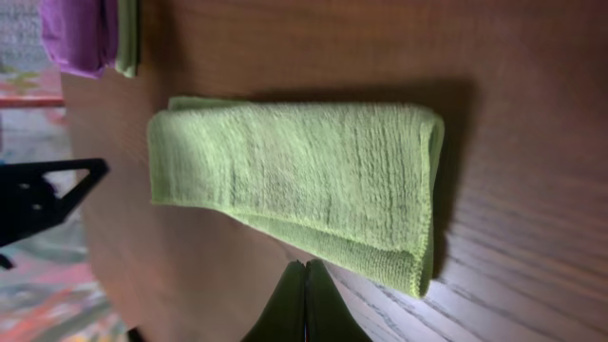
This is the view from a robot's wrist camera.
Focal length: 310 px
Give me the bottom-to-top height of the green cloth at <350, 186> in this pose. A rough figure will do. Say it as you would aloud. Three centimetres
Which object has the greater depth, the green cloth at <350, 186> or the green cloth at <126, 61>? The green cloth at <126, 61>
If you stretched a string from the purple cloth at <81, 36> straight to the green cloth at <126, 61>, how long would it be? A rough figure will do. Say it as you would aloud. Five centimetres
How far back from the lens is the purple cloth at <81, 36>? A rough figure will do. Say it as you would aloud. Thirty-four centimetres
